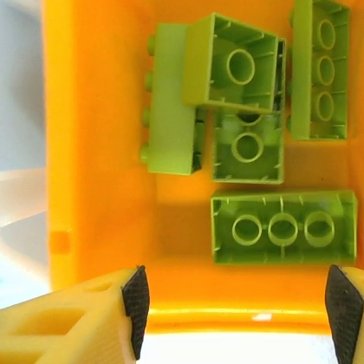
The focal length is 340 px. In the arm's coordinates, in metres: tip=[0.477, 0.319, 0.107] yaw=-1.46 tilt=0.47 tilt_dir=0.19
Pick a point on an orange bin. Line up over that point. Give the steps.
Orange bin: pixel (96, 121)
Where the gripper would land: (241, 238)
Gap right in the image: about -0.047 m
Gap up in the image: about 0.048 m
Image right, in the arm's axes = (cos(yaw), sin(yaw)) = (cos(-1.46), sin(-1.46)) = (0.111, -0.994)
Image up, in the arm's axes = (-sin(yaw), cos(yaw)) = (0.994, 0.111)
Move = gap right * image right + gap up * image up = -0.047 * (0.111, -0.994) + 0.048 * (0.994, 0.111) = (0.042, 0.052) m
Goal = tip + move = (0.477, 0.319) + (0.042, 0.052) = (0.519, 0.371) m
Distance to move = sqrt(0.042^2 + 0.052^2) = 0.067 m
Already lined up (within 0.02 m)? 0.067 >= 0.02, so no
